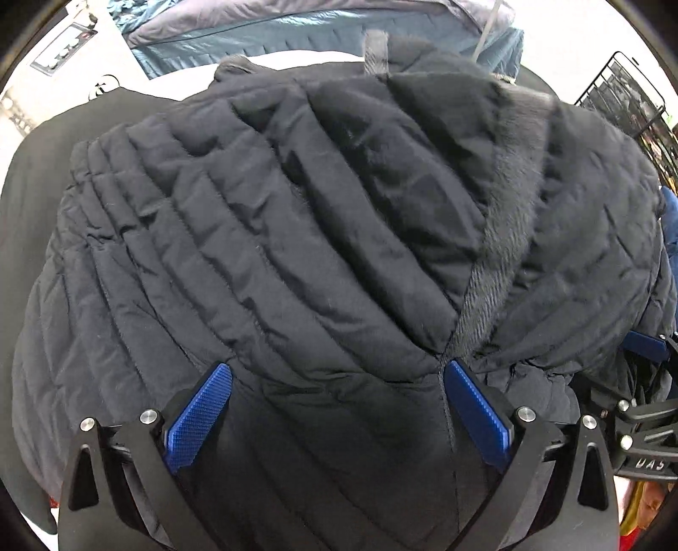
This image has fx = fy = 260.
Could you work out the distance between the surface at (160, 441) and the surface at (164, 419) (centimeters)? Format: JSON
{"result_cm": 1.0}
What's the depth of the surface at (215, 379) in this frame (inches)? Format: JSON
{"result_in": 3.7}
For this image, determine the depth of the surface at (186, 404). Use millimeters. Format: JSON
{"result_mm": 73}
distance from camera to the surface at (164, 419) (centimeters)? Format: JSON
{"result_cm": 6.3}
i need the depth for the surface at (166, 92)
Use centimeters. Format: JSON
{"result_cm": 23.1}
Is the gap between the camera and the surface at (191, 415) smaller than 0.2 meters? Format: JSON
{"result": true}
